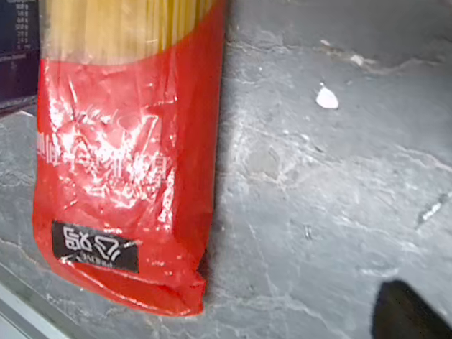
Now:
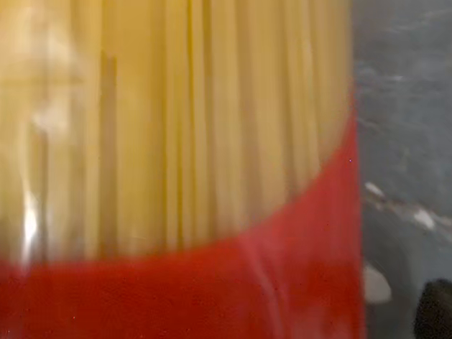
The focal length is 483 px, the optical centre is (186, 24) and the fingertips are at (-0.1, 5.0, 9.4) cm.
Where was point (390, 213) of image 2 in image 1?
[335, 57]
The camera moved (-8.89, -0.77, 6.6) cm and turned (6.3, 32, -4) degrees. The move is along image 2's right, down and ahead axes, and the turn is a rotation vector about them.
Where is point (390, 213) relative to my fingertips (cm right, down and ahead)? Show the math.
Match in image 1: (335, 57)
Lens distortion: small
Corrected for the turn = (335, 57) rotated by (-6.3, -32, 4) degrees = (53, 112)
Shift in x = 53 - 390 = -337 px
Pixels from centre = 53 - 186 = -133 px
Depth = (focal length * move right - pixels from centre * move ahead) / shift = (483 * (-8.89) - (-133) * 6.6) / (-337) = (-4293.87 - (-877.8)) / (-337) = -3416.07 / (-337) = 10.1 cm
Right of the camera ≈ 4.3 cm
Down from the camera ≈ 3.7 cm
Offset = (right, down, depth) - fingertips = (4.3, 3.7, 10.1) - (-0.1, 5.0, 9.4) = (4.4, -1.3, 0.7) cm
Would closing now pinch that exact spot? maybe
